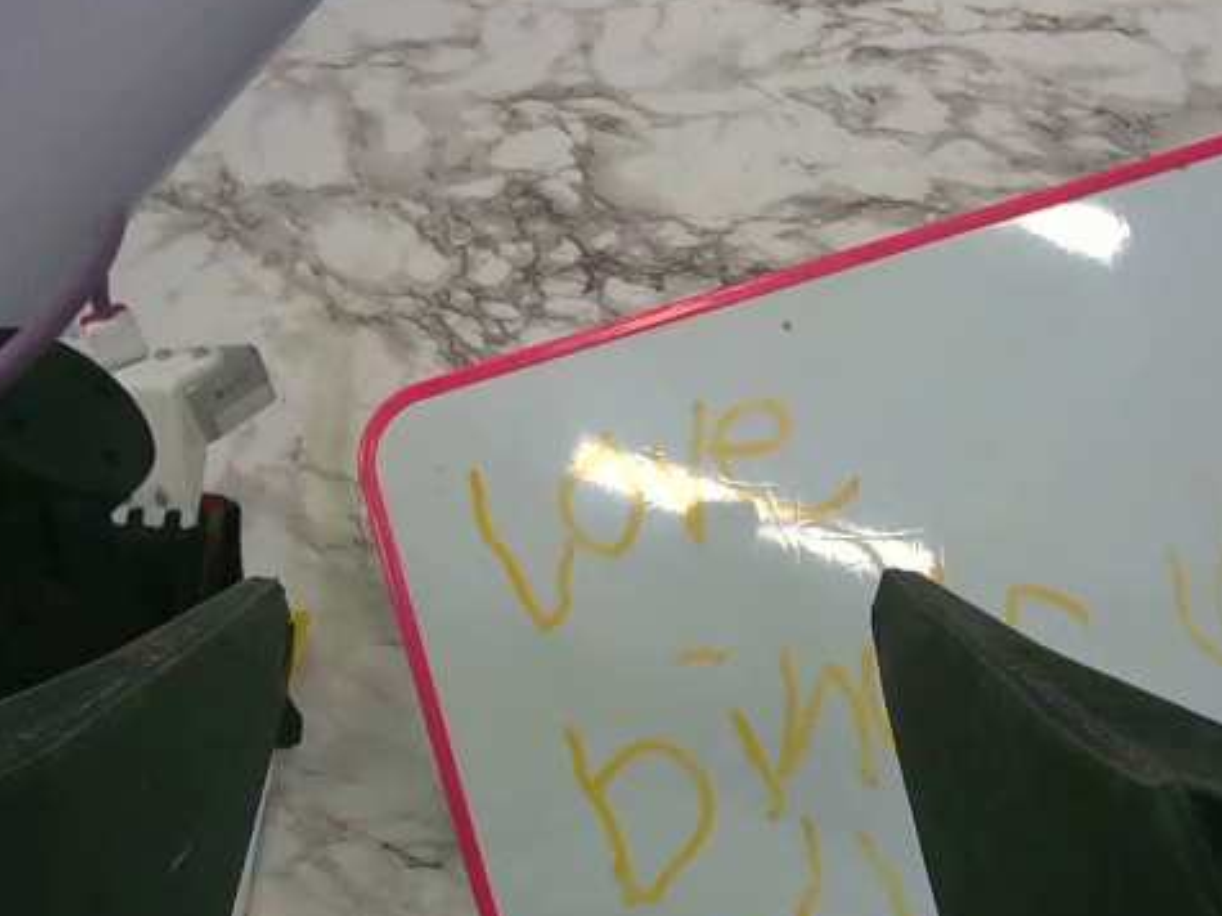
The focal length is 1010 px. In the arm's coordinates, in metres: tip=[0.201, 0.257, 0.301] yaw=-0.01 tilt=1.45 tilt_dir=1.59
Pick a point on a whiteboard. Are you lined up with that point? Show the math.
Whiteboard: pixel (1125, 402)
Spot straight below the gripper: (757, 865)
Offset right in the picture ≈ 0.128 m
Offset up in the picture ≈ 0.116 m
Picture right, in the arm's axes = (cos(yaw), sin(yaw)) = (cos(-0.01), sin(-0.01)) = (1.000, -0.010)
Picture up, in the arm's axes = (-sin(yaw), cos(yaw)) = (0.010, 1.000)
Move = offset right · picture right + offset up · picture up = 0.128 · (1.000, -0.010) + 0.116 · (0.010, 1.000) = (0.129, 0.115) m
Goal = tip + move = (0.201, 0.257) + (0.129, 0.115) = (0.330, 0.372) m
Distance to move = √(0.129² + 0.115²) = 0.173 m
Lined up (within 0.02 m)? 0.173 ≥ 0.02, so no
